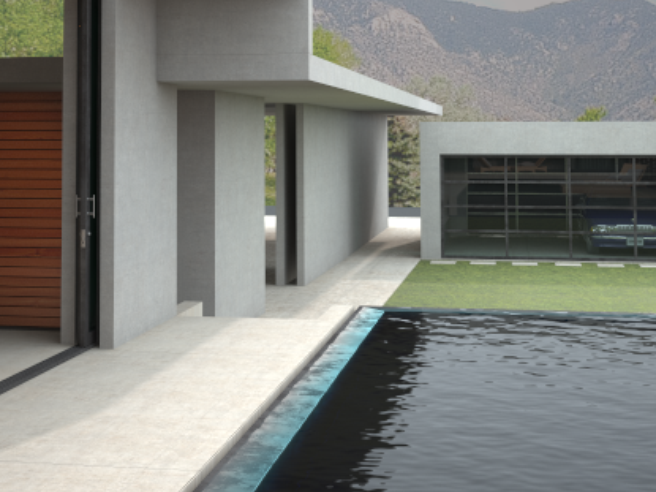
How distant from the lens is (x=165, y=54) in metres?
13.4

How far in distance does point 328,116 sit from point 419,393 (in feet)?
53.0

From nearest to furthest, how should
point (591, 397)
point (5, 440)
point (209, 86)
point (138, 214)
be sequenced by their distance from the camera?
point (5, 440), point (591, 397), point (138, 214), point (209, 86)

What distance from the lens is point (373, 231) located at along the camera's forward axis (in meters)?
34.8

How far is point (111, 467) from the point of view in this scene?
7944 millimetres

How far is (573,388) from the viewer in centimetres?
1060

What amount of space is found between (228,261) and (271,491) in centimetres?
960

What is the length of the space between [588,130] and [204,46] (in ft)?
53.7

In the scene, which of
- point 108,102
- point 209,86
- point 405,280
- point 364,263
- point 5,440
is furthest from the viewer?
point 364,263

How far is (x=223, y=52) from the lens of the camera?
1328cm

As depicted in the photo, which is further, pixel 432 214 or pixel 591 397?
pixel 432 214

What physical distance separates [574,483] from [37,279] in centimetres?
1030

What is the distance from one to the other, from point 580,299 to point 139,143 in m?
10.6

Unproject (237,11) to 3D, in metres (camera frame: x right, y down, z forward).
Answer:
(-0.86, -2.23, 13.23)

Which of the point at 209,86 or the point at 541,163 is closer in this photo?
the point at 209,86

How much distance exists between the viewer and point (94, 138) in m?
12.2

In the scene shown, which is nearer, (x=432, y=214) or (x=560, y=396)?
(x=560, y=396)

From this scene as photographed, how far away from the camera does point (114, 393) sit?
33.3ft

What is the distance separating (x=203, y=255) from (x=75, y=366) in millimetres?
5092

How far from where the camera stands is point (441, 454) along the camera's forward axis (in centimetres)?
842

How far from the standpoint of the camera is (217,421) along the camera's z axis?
9.22 metres

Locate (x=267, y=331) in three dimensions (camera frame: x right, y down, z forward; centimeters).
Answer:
(-57, 78, 1335)

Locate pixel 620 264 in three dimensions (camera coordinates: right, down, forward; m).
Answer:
(5.63, 0.31, 27.95)
